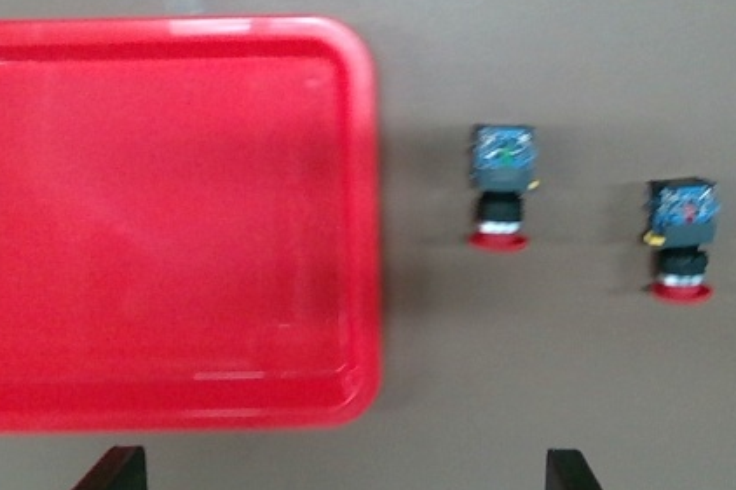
The Euclidean distance from the gripper fingertips to the red tray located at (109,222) is 32.5 cm.
